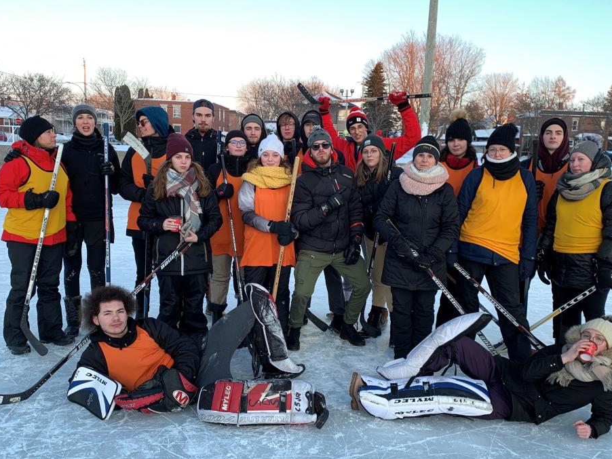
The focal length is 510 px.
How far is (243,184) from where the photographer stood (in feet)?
12.0

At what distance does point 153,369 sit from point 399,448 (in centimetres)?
143

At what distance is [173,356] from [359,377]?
3.55 feet

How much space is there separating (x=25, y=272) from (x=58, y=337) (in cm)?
52

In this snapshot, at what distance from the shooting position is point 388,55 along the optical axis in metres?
29.7

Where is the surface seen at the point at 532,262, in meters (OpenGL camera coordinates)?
(1.49, -0.22, -3.29)

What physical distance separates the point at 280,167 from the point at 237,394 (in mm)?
1672

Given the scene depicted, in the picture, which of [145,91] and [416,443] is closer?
[416,443]

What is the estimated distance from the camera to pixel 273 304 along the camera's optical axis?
3.18 meters

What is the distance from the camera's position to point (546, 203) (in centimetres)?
357

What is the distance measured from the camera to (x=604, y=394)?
250cm

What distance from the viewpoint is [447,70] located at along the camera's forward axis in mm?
29262

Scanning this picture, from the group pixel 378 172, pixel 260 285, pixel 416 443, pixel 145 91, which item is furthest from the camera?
pixel 145 91

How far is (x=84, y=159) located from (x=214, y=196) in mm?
1061

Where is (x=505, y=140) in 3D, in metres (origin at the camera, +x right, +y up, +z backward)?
(1.25, 0.56, -3.15)

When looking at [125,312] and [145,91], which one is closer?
[125,312]

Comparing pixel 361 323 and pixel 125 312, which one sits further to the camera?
pixel 361 323

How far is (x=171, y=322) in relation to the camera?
141 inches

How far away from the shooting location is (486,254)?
128 inches

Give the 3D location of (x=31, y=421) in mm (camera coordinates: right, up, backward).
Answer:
(-1426, -1000, -2659)

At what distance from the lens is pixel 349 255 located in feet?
12.0

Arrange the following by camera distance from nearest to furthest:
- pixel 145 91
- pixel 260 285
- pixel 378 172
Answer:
pixel 260 285, pixel 378 172, pixel 145 91

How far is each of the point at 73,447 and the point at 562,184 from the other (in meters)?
3.18
